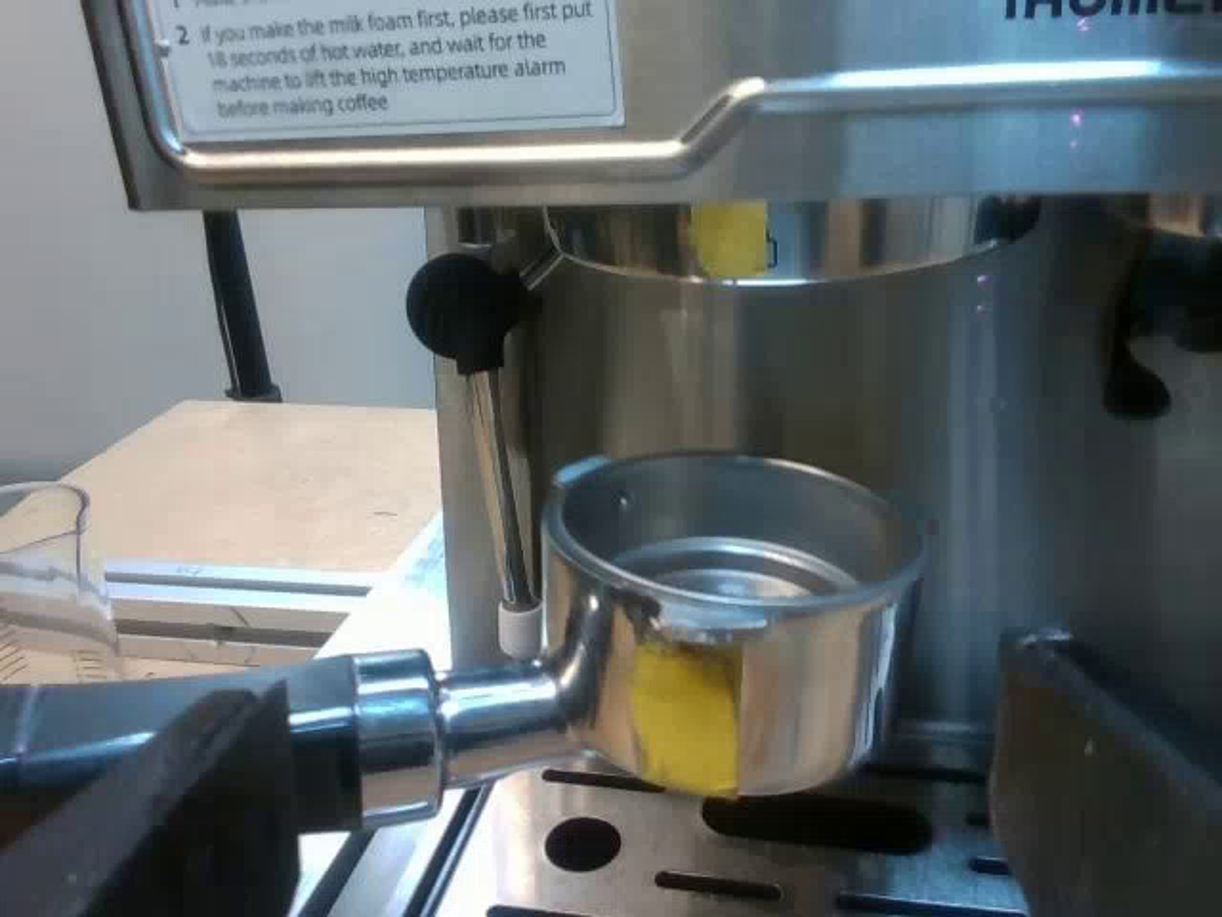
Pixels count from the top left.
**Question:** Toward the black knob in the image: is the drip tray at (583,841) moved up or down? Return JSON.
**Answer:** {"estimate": "up"}

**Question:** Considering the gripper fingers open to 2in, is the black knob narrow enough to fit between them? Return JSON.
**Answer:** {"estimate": true}

